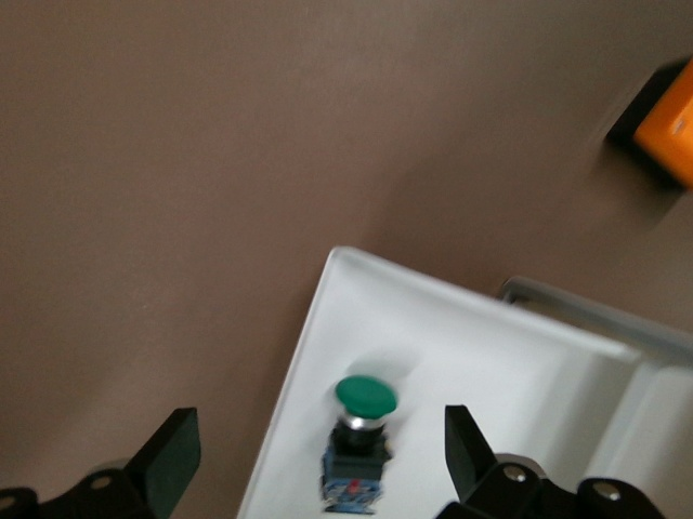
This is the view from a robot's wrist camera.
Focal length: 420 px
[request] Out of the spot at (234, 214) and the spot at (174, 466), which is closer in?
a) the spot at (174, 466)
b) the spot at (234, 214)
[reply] a) the spot at (174, 466)
